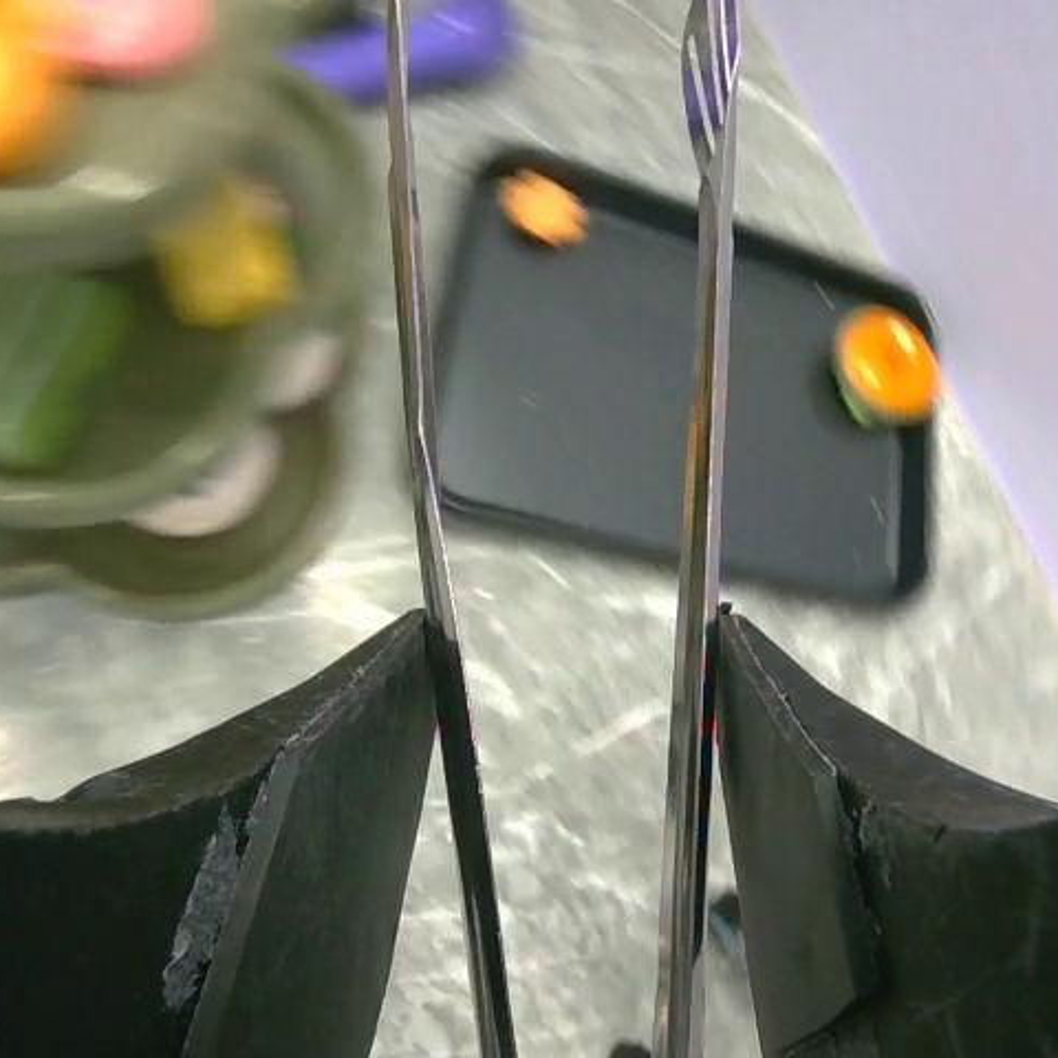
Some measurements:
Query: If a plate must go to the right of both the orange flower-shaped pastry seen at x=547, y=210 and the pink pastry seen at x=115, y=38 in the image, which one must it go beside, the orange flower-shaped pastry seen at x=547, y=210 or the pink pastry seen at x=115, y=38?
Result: The orange flower-shaped pastry
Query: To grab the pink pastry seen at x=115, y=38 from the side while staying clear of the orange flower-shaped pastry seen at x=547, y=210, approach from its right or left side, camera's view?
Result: Left
